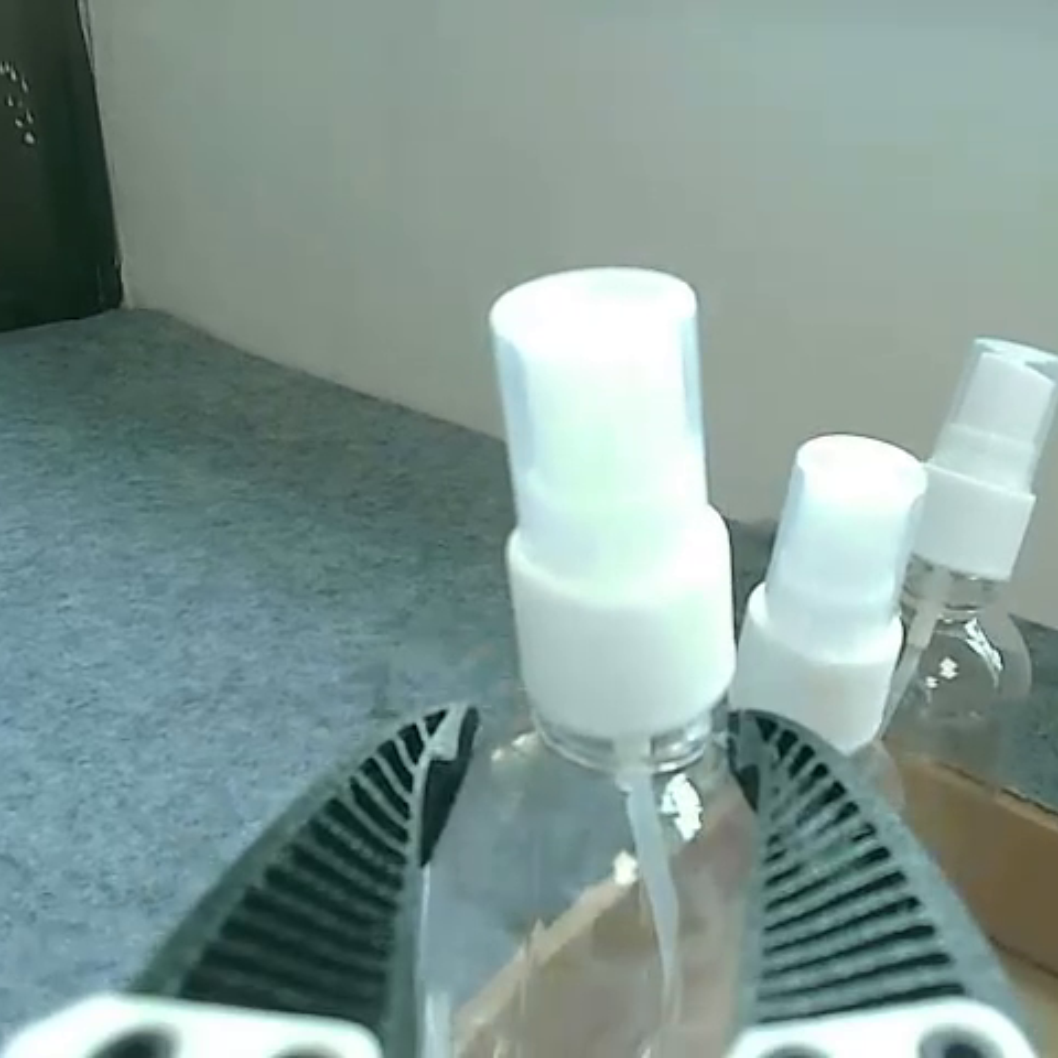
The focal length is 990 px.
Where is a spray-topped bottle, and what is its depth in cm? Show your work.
Position in the image: (964, 666)
Edges: (951, 761), (1003, 341)
Apparent span = √((1003 - 951)² + (761 - 341)²) = 423 px
Real span ≈ 8.0 cm
Distance = focal length × real span / apparent span = 990 × 8.0 / 423 = 18.7 cm
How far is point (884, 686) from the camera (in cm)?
14.0
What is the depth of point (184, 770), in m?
0.270
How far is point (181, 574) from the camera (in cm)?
36.1
